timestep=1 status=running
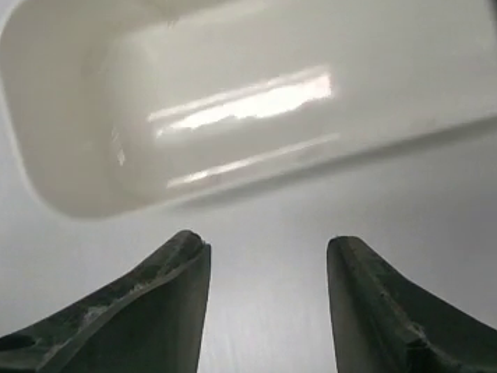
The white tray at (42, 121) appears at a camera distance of 28.3 cm.
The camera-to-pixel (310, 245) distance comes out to 29.6 cm.
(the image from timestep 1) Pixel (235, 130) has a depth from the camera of 29.6 cm.
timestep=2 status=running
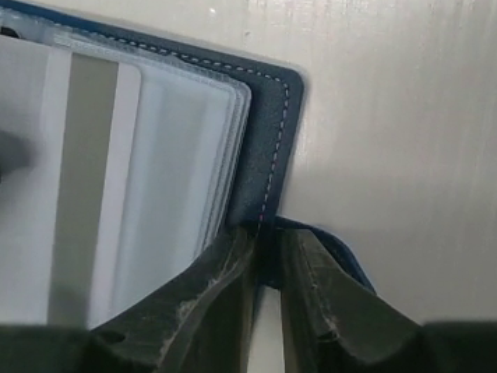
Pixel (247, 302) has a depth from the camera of 13.8 cm.
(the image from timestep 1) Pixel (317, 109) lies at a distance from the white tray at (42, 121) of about 14.2 cm.
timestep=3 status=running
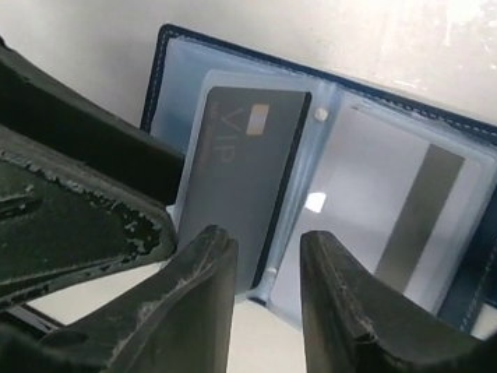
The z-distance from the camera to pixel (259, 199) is 20.8 cm.
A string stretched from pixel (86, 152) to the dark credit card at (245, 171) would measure 5.4 cm.
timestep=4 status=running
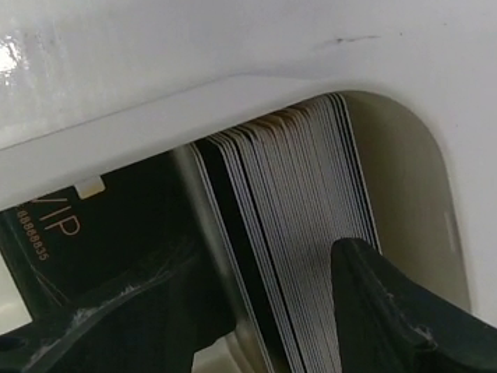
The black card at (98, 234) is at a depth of 18.7 cm.
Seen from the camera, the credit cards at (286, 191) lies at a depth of 14.5 cm.
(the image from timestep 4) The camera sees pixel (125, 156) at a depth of 12.2 cm.
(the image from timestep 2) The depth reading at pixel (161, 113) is 14.4 cm.
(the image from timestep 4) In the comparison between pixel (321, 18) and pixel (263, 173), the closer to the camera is pixel (263, 173).
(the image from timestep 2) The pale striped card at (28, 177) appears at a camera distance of 16.2 cm.
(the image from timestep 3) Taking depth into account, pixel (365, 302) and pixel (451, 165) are 10.4 cm apart.
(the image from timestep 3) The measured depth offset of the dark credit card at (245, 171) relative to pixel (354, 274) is 9.2 cm.
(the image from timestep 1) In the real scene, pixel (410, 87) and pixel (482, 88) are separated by 3.6 cm, point to point.
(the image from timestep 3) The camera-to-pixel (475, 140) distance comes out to 17.9 cm.
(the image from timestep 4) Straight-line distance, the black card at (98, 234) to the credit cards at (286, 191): 7.5 cm.
